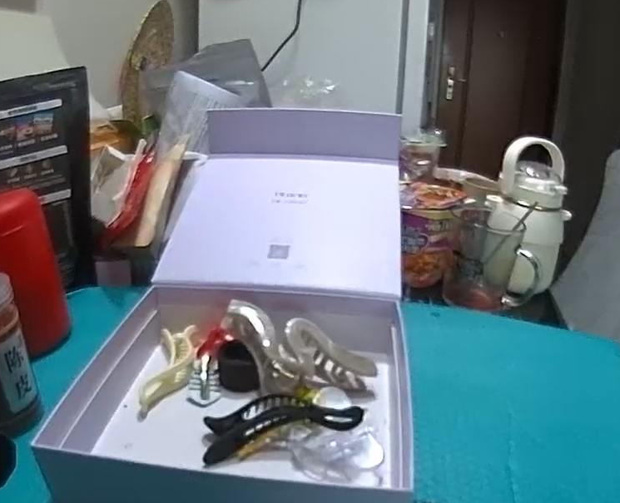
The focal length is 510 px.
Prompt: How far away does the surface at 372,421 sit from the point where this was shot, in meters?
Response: 0.362

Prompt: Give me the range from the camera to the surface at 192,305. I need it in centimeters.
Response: 45.3

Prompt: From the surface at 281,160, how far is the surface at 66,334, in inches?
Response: 11.9

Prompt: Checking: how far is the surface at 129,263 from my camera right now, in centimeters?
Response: 54.5

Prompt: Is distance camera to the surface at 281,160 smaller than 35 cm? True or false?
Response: False

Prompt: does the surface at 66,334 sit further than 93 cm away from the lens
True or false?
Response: False

